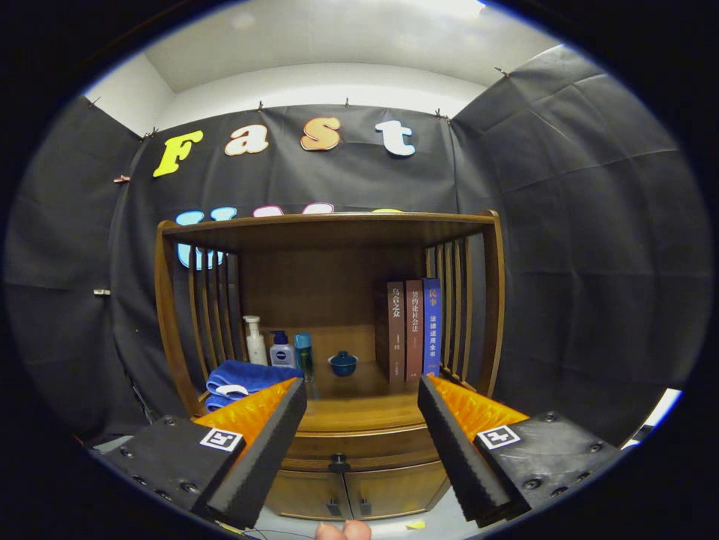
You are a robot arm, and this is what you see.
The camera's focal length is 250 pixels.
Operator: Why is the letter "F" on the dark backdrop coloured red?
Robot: The letter "F" is not red; it is yellow.
Operator: Say whether the small blue-and-white bottle at <282, 349> sits closer to the lens than the spot at pixel <435, 151> does.
Robot: yes
Operator: Please report the distance between the lens and the blue lidded bowl at <341, 362>. Answer in inches.
Robot: 21.6 inches
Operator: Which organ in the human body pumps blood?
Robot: The heart
Operator: Work out which of the spot at <359, 409> and the small dark knob at <340, 457> is closer to the camera.
Robot: the small dark knob
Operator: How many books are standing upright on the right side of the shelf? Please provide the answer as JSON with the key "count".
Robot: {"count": 3}
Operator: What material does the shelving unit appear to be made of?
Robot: Wood
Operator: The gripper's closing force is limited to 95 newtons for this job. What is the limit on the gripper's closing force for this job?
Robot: The gripper's closing force is limited to 95 newtons.
Operator: Is the folded blue towel at <241, 379> nearer to the camera than the spot at pixel <396, 178>, or the other way round?
Robot: the folded blue towel at <241, 379>
